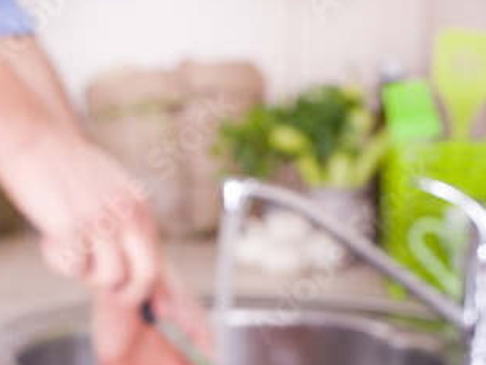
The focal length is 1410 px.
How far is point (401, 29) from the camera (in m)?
1.676
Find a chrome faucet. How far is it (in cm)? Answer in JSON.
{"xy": [478, 282], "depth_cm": 111.9}
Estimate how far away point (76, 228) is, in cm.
111.2
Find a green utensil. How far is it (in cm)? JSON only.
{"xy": [464, 75], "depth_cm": 145.3}
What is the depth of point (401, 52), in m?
1.683
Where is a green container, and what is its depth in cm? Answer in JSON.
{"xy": [418, 204], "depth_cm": 135.5}
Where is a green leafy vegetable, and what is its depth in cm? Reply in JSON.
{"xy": [308, 138], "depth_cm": 148.9}
